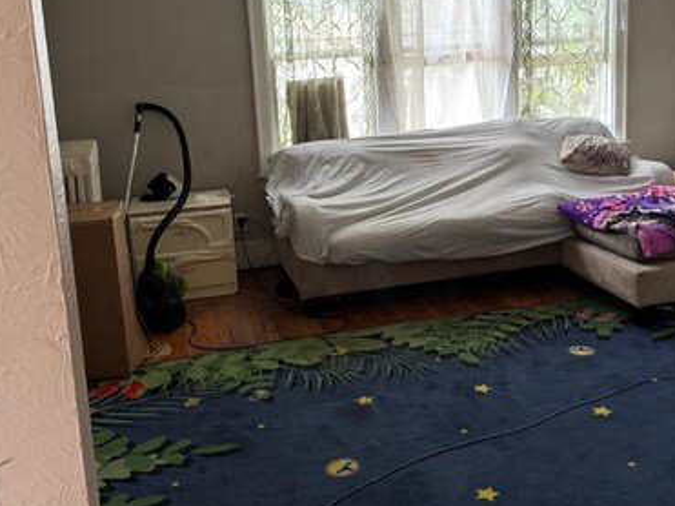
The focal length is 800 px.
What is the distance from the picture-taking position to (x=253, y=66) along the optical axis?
4705 mm

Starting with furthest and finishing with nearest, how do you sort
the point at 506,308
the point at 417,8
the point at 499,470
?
1. the point at 417,8
2. the point at 506,308
3. the point at 499,470

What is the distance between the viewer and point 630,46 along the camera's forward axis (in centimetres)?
518

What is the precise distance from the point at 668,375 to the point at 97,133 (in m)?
3.27

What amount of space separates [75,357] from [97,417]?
222 centimetres

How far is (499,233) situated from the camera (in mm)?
4052

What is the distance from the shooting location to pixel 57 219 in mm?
1022

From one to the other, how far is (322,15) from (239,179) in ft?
3.65

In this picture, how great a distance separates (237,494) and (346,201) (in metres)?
1.96

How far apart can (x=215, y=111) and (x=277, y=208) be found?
83cm

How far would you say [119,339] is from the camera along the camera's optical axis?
3.44 meters

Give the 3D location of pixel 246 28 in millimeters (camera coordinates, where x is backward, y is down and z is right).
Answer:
(-4655, -1326, -536)

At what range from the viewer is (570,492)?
2.50 metres

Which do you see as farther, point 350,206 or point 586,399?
point 350,206

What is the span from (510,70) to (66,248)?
4.38 meters

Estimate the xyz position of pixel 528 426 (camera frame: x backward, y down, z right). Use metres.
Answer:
(-2.89, 0.61, 0.68)

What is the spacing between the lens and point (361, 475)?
266 centimetres

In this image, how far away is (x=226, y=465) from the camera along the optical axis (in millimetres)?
2778

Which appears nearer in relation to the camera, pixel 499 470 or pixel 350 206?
pixel 499 470

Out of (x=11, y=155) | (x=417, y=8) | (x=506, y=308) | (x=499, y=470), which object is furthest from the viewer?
(x=417, y=8)

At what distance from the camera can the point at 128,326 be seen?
3488mm

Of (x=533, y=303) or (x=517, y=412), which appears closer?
(x=517, y=412)

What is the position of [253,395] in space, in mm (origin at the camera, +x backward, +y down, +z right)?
(-3262, 560, -329)
